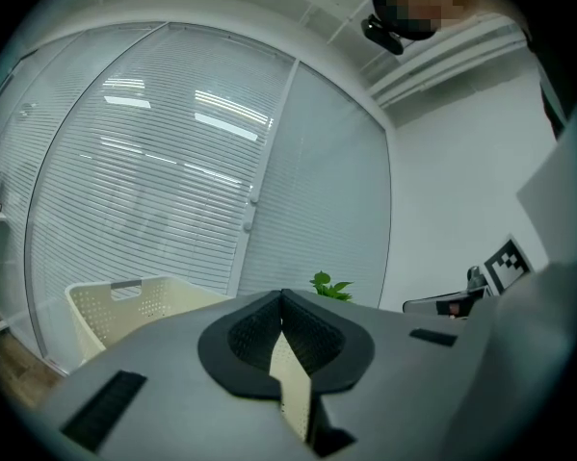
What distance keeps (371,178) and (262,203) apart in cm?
86.4

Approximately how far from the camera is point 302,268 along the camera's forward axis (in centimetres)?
65.2

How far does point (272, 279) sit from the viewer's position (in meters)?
0.581

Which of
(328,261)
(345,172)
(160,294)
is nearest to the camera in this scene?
(160,294)

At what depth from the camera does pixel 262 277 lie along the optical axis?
0.563 m

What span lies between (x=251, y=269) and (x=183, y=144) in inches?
22.17

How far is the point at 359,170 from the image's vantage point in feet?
2.941

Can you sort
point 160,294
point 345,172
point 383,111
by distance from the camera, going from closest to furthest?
point 160,294 → point 345,172 → point 383,111

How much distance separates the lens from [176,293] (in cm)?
28.6

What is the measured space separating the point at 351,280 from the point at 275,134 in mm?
896

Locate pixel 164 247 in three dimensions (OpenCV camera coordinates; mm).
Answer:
(-430, 65, 407)

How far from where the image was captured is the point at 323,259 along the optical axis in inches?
27.99

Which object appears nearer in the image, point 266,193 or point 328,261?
point 266,193

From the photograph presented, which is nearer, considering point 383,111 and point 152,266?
point 152,266

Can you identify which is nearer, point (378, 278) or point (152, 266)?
point (152, 266)

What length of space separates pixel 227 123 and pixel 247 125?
8.7 cm

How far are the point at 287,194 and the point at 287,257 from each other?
27.4 cm

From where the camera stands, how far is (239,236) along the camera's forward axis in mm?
521

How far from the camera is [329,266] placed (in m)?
0.731

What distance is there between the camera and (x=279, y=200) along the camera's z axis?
0.608 meters

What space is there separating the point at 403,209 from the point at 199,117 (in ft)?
5.160

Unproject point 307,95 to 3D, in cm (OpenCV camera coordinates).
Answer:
(13.5, -87.1, 72.4)

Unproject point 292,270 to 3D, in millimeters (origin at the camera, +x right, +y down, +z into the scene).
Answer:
(17, 178, 627)
